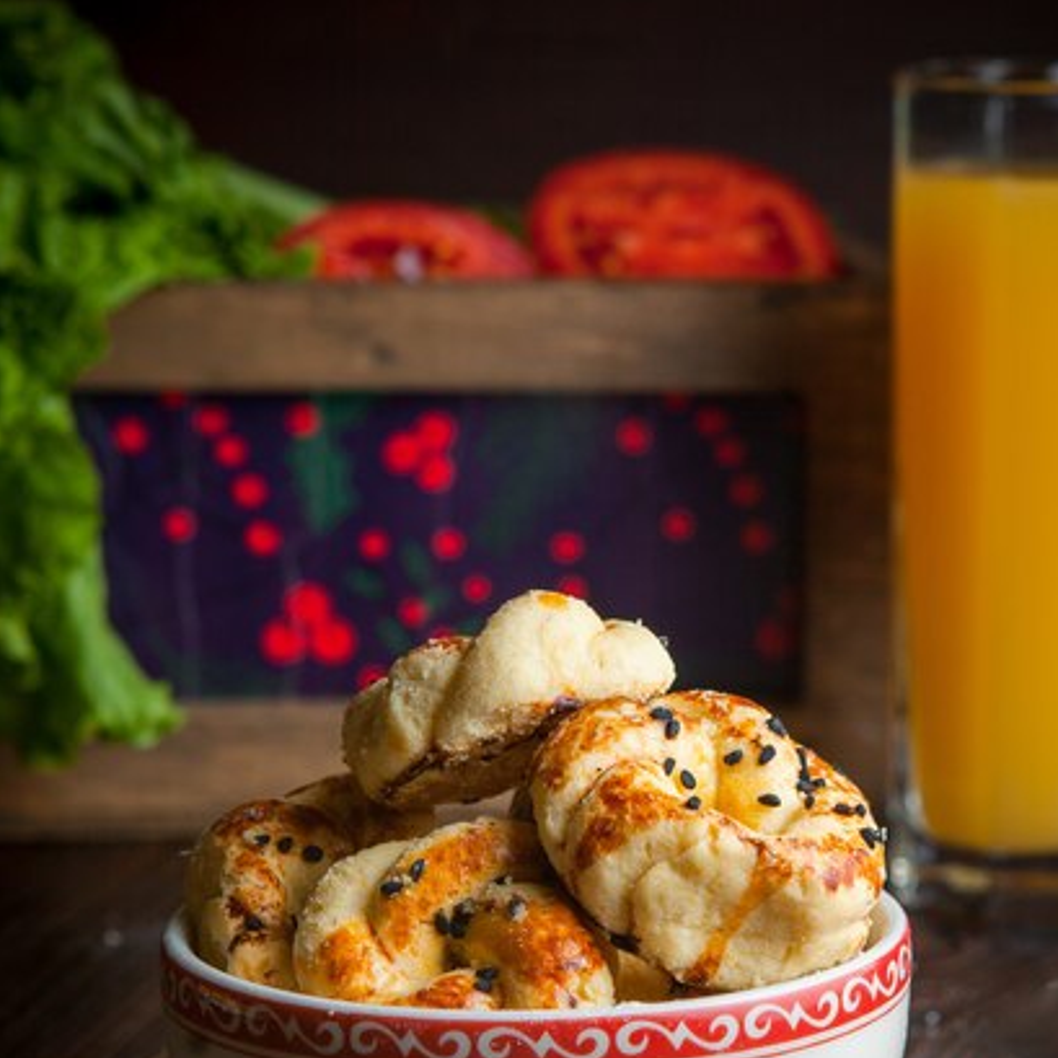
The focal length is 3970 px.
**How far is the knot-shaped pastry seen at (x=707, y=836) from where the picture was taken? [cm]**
I'd say 52.6 centimeters.

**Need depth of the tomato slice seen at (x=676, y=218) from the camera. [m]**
Close to 0.952 meters.

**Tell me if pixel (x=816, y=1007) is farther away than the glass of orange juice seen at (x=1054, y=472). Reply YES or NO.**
NO

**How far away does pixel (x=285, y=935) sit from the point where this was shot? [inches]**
The camera is 21.8 inches from pixel (x=285, y=935).

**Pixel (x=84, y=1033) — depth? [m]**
The depth is 0.728 meters.

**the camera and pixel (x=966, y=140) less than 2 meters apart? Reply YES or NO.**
YES

